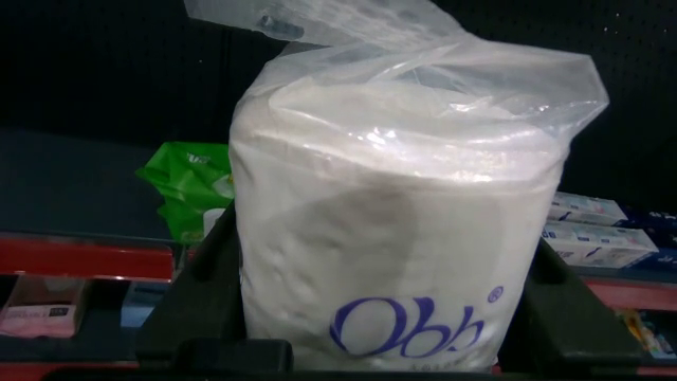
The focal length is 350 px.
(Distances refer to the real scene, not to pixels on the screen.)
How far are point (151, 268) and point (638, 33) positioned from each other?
0.74 metres

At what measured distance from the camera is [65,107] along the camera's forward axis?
0.49 metres

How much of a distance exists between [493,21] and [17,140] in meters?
0.62

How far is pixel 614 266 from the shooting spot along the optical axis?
48.8cm

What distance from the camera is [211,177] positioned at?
29.8 centimetres

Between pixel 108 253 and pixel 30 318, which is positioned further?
pixel 30 318

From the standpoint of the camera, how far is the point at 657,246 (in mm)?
493

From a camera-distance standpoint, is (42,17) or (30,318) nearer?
(42,17)

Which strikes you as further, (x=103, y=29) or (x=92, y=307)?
(x=92, y=307)

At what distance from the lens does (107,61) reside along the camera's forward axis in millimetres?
477

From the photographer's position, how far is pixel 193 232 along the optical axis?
0.33 m

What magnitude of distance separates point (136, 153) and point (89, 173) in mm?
53

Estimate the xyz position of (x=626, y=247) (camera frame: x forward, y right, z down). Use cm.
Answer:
(45.9, 38.4, 7.6)

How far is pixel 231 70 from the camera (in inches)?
20.14

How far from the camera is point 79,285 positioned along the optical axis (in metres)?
0.65

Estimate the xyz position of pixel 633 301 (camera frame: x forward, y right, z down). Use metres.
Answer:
(0.504, 0.431, 0.163)

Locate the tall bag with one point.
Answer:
(391, 221)

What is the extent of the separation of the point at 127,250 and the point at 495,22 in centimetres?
55.8
